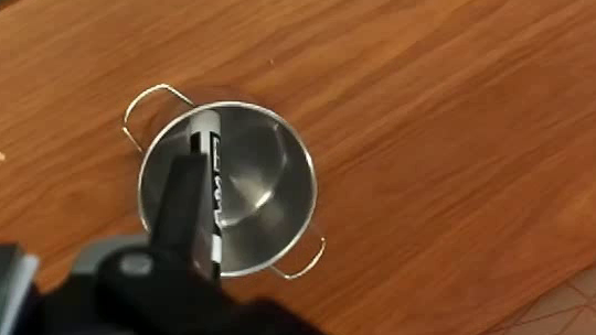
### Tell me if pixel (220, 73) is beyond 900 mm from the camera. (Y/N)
N.

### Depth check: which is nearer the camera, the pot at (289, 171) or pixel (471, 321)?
pot at (289, 171)

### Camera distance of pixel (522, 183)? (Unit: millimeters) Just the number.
538

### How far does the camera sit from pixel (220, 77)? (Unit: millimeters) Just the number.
480

